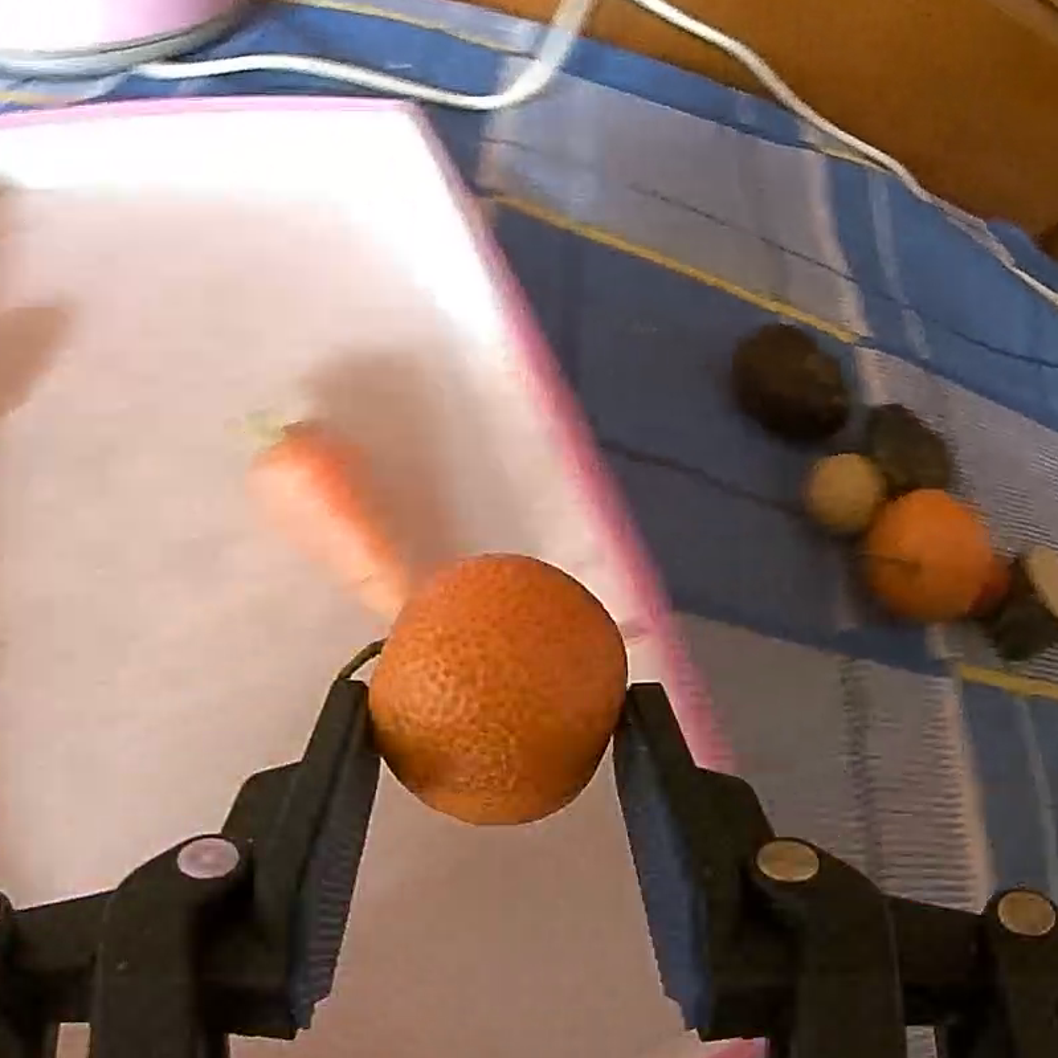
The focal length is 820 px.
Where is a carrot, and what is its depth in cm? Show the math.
Location: (303, 477)
Edge pixels: (264, 442), (409, 568)
Span in the image = √((409 - 264)² + (568 - 442)²) = 192 px
Physical span ≈ 4.2 cm
Depth = focal length · physical span / span in the image = 820 · 4.2 / 192 = 17.9 cm
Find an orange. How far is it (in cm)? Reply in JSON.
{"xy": [495, 691], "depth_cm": 9.6}
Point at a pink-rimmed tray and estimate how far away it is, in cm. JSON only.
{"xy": [24, 668], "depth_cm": 14.7}
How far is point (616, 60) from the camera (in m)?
0.41
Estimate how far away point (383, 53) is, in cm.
34.8
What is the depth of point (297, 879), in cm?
7.2
